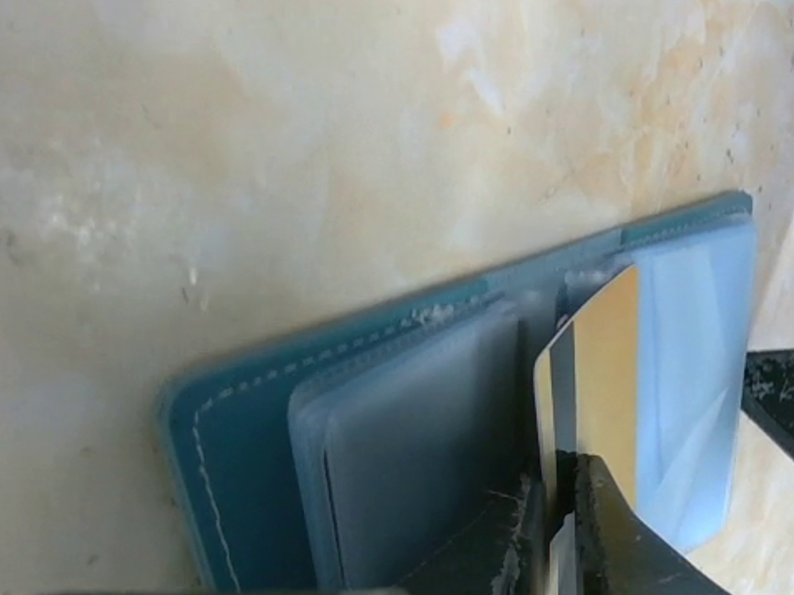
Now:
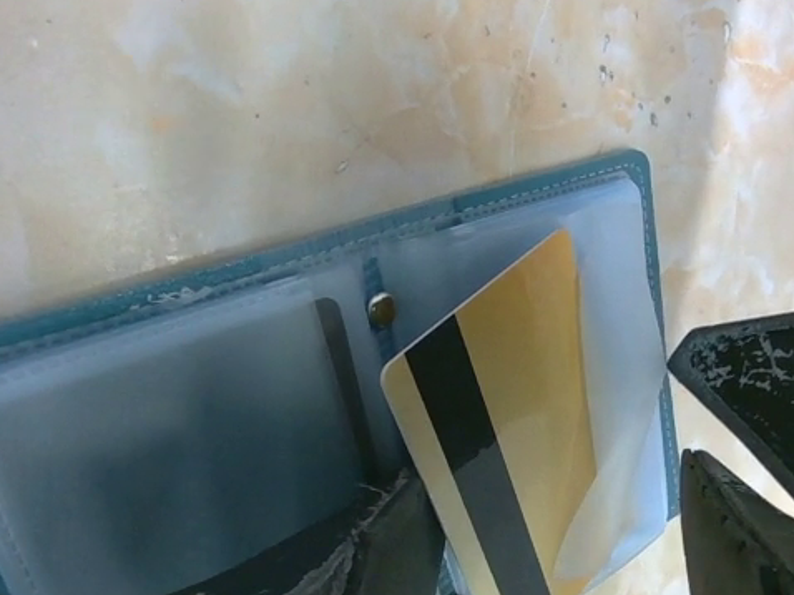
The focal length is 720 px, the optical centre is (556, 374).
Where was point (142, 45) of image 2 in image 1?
[452, 47]
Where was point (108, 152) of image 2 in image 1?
[404, 135]
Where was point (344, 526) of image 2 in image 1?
on the gripper
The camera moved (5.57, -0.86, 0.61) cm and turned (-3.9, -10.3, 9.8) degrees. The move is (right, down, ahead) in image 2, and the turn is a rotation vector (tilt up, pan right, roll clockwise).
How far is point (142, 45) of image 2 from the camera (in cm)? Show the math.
Same point in image 1: (452, 47)
Lens distortion: small
With the camera's turn undone = (452, 47) rotated by (3.9, 10.3, -9.8) degrees = (521, 4)
Shift in x = 521 - 142 = 379 px
Pixels from centre = 521 - 556 = -35 px
Depth = (focal length * move right - pixels from centre * move ahead) / shift = (720 * 5.57 - (-35) * 0.61) / 379 = (4010.4 - (-21.35)) / 379 = 4031.75 / 379 = 10.6 cm
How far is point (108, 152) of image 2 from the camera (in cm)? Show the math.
Same point in image 1: (404, 135)
Lens distortion: small
With the camera's turn undone = (404, 135) rotated by (3.9, 10.3, -9.8) degrees = (491, 105)
Shift in x = 491 - 108 = 383 px
Pixels from centre = 491 - 556 = -65 px
Depth = (focal length * move right - pixels from centre * move ahead) / shift = (720 * 5.57 - (-65) * 0.61) / 383 = (4010.4 - (-39.65)) / 383 = 4050.05 / 383 = 10.6 cm
